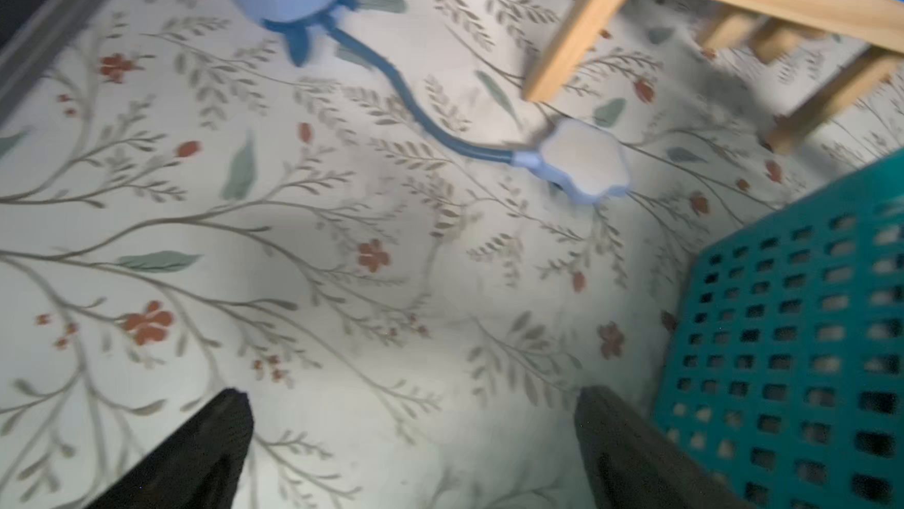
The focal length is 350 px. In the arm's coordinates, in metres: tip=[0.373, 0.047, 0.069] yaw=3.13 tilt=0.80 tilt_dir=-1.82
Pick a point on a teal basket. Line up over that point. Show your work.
Teal basket: at (779, 405)
Where the gripper would land: (380, 375)
Gap right in the image ≈ 0.127 m
Gap up in the image ≈ -0.006 m
Image right, in the arm's axes = (cos(yaw), sin(yaw)) = (cos(3.13), sin(3.13)) = (-1.000, 0.012)
Image up, in the arm's axes = (-sin(yaw), cos(yaw)) = (-0.012, -1.000)
Move = gap right × image right + gap up × image up = 0.127 × (-1.000, 0.012) + (-0.006) × (-0.012, -1.000) = (-0.127, 0.008) m
New position = tip + move = (0.373, 0.047) + (-0.127, 0.008) = (0.246, 0.055) m
Length of the move = √((-0.127)² + 0.008²) = 0.127 m
Lined up before the move (within 0.02 m)? 0.127 ≥ 0.02, so no
